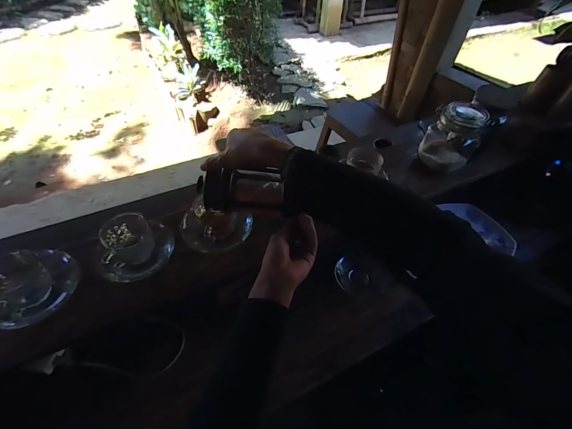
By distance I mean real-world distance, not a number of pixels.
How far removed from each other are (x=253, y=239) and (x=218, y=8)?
96.98 inches

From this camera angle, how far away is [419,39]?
1363 millimetres

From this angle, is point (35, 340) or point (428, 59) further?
point (428, 59)

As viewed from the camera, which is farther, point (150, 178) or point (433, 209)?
point (150, 178)

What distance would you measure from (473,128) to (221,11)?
2.387 meters

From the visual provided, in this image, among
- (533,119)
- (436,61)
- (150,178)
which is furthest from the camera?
(150,178)

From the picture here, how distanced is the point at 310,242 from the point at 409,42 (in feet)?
4.560

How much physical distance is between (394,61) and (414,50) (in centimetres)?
10.9

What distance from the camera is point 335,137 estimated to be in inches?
57.84

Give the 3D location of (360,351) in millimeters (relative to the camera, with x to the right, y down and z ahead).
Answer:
(148, 274, 573)

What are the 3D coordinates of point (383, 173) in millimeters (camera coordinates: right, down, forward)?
(239, -100, 704)

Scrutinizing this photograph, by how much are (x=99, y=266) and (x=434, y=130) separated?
2.611ft

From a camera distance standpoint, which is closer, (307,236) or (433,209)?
(433,209)

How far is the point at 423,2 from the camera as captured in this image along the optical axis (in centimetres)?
127.8

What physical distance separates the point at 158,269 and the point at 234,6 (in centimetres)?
257.5

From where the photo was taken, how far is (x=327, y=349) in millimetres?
589

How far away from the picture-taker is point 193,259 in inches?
22.11

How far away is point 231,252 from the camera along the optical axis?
584 millimetres

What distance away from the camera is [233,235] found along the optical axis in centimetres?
58.2

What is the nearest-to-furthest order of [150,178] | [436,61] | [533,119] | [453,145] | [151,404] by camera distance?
1. [151,404]
2. [453,145]
3. [533,119]
4. [436,61]
5. [150,178]

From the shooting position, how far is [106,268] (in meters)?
0.498

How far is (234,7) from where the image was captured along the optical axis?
2.369 meters

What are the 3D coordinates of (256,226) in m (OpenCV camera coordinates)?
(-0.061, 0.026, 0.595)
